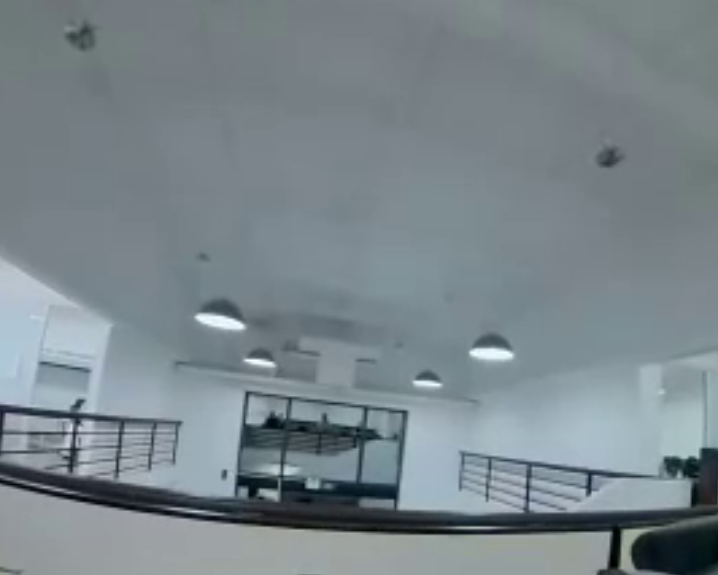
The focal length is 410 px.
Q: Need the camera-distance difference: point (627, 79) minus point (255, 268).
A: approx. -3.31 m
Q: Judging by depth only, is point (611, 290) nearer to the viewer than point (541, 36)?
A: no
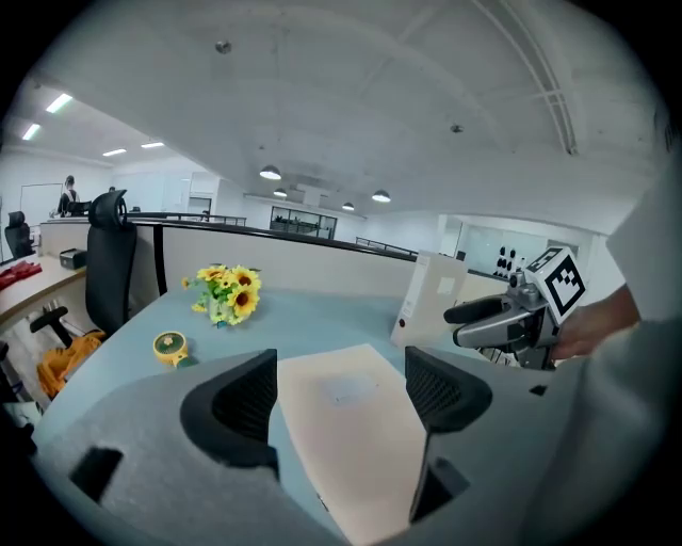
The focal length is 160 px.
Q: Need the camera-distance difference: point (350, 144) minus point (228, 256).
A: approx. 2.83 m
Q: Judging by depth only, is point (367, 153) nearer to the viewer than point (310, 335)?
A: no
